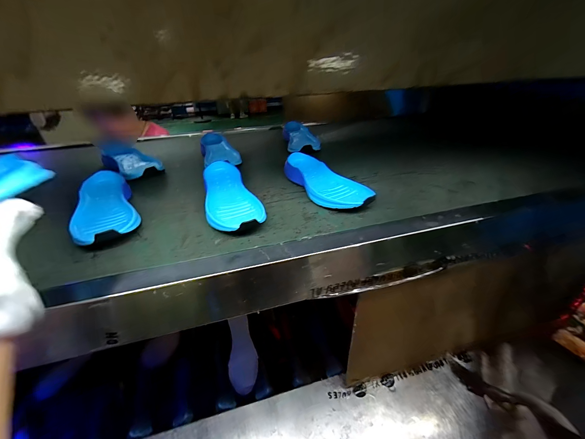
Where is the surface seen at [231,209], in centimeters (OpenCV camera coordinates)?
(-10.7, -1.8, 43.4)

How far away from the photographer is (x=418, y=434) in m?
0.476

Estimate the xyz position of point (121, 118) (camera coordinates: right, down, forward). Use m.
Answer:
(-0.758, -0.445, 1.099)

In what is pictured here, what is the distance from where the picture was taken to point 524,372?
0.518 meters

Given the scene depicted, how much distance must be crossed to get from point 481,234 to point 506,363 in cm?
29.6

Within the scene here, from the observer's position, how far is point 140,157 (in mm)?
640

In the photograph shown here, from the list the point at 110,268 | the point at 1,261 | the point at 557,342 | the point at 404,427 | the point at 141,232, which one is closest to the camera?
the point at 1,261

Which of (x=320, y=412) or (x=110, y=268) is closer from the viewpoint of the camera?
(x=110, y=268)

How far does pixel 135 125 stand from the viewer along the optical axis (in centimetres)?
112.0

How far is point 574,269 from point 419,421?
1.474 ft

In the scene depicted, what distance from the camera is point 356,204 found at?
16.72 inches

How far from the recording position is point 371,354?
530mm

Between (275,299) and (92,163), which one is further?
(92,163)

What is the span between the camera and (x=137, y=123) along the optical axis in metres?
1.125

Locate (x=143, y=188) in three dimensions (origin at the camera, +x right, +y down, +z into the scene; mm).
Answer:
(-337, -69, 563)

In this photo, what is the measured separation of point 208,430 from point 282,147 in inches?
28.62

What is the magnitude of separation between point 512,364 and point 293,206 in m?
0.581

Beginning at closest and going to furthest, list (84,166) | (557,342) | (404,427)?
(404,427)
(557,342)
(84,166)

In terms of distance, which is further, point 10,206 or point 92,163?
point 92,163

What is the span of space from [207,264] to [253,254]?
0.210 ft

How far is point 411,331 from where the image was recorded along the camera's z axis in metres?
0.512

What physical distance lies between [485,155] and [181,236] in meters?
0.823

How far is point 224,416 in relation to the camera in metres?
0.515
